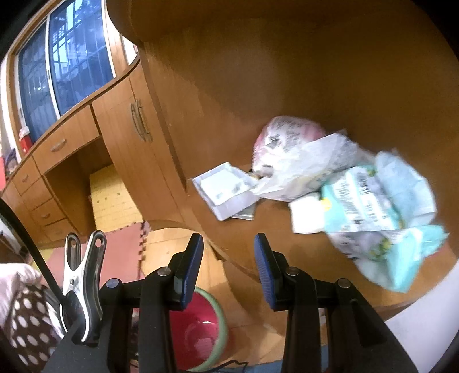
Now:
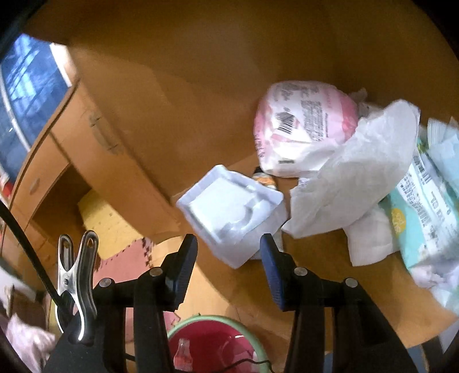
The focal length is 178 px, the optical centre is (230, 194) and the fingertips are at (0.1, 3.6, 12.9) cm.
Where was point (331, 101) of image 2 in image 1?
[307, 134]
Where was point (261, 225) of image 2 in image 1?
[241, 194]
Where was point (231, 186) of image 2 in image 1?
[230, 174]
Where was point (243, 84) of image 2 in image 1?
[255, 113]
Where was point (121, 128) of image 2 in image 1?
[167, 121]
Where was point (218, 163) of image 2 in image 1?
[226, 161]
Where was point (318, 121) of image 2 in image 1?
[293, 144]
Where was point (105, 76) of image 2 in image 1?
[164, 82]
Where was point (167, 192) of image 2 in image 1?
[185, 174]
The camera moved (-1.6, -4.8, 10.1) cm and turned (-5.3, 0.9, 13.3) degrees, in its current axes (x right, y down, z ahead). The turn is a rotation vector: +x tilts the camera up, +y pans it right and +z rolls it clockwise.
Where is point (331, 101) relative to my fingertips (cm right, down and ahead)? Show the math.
Same point in image 1: (307, 134)
Lens distortion: too large to triangulate
Depth ≈ 14.8 cm
Right of the camera ≈ 10.8 cm
Down from the camera ≈ -9.9 cm
From the fingertips = (right, down, depth) - fingertips = (10.8, -9.9, 14.8) - (0.1, 3.6, 12.9) = (10.7, -13.5, 1.9) cm
Between the fingers? no
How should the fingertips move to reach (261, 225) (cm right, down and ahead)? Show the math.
Same point in image 1: (241, 194)
Lens distortion: small
Without the rotation = (241, 194) rotated by (5.3, -0.9, -13.3) degrees = (236, 175)
Disparity in y = 175 - 225 = -50 px
Pixels from centre = 175 - 194 = -19 px
Depth = (focal length × move down - pixels from centre × move ahead) / disparity = (178 × (-4.8) - (-19) × 10.1) / (-50) = (-854.4 - (-191.9)) / (-50) = -662.5 / (-50) = 13.2 cm
Right of the camera = (x - centre x) × depth / focal length = (261 - 230) × 13.2 / 178 = 2.3 cm
Down from the camera = (y - centre y) × depth / focal length = (225 - 194) × 13.2 / 178 = 2.3 cm
From the fingertips = (right, down, depth) - fingertips = (2.3, 2.3, 13.2) - (0.1, 3.6, 12.9) = (2.2, -1.3, 0.3) cm
Between the fingers? maybe
